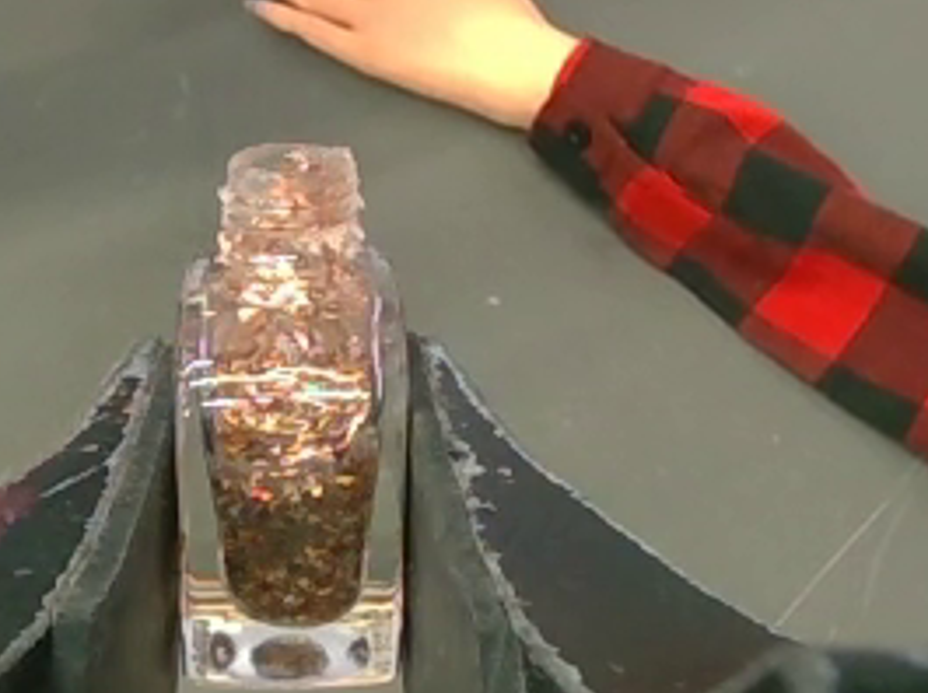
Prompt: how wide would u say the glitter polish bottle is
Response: 1.9 centimeters

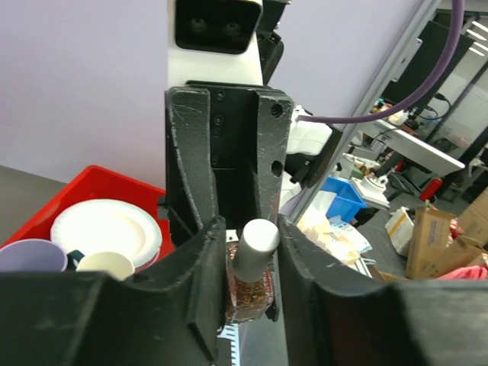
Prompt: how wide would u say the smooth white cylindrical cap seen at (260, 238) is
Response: 1.4 centimeters

